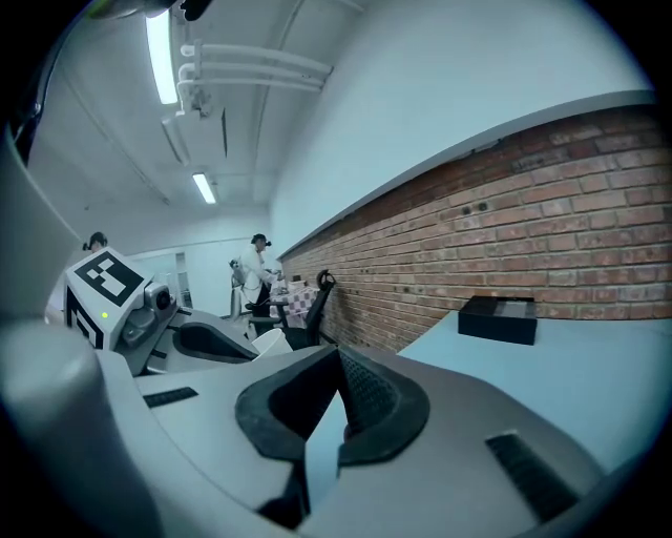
how about pixel 216,207, is it farther than 5.5 m from the camera

No

Can you tell how far pixel 469,165 is from the camera? I need it in meters.

0.48 m

Which is farther out, pixel 224,291 or pixel 306,250?

Pixel 224,291

is pixel 282,163 further away than 1.6 m from cam

Yes

How far does pixel 206,230 sit from pixel 469,165? I need it in meters.

5.11 m

